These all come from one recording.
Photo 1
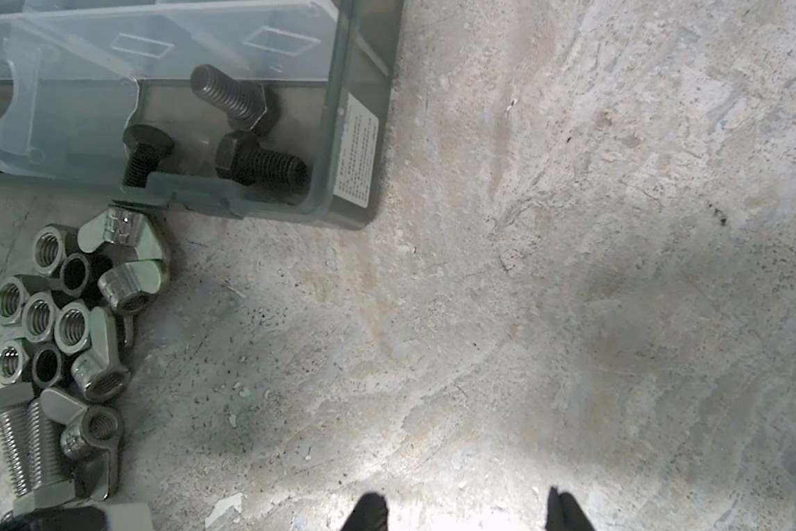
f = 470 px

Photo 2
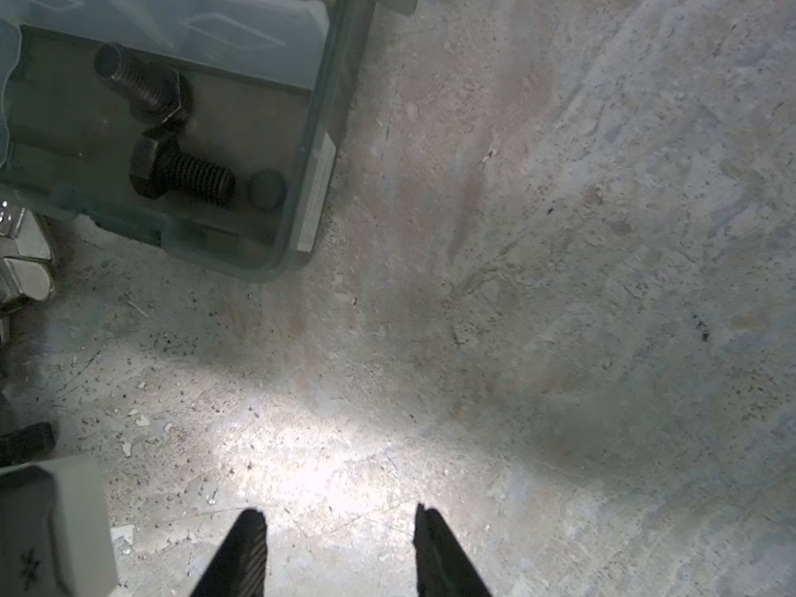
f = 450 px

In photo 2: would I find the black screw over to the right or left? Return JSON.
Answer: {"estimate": "left"}
